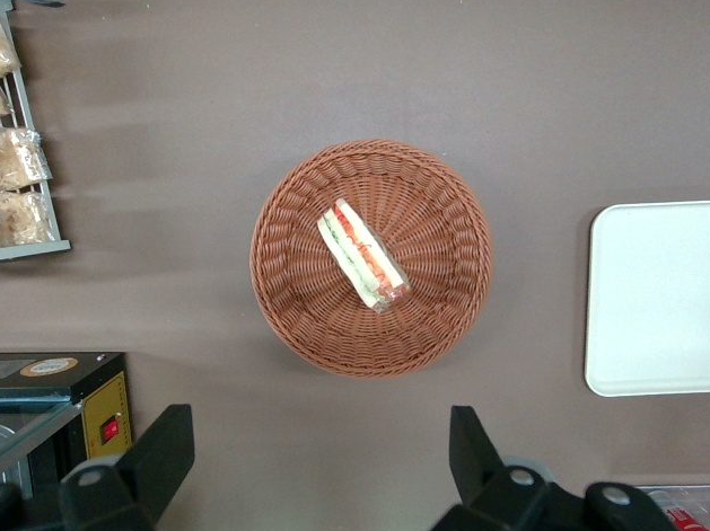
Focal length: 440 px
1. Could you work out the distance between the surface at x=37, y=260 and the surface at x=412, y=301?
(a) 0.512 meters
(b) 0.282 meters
(a)
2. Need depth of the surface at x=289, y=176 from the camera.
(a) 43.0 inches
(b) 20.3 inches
(b)
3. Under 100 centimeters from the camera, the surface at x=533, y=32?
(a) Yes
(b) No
(a)
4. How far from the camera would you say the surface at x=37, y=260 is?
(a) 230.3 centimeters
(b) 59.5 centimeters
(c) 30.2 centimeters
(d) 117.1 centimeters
(b)
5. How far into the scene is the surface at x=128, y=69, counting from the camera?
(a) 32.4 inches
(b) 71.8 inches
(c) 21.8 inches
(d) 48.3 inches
(c)
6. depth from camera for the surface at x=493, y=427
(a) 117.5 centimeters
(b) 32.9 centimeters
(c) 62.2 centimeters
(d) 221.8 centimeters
(c)
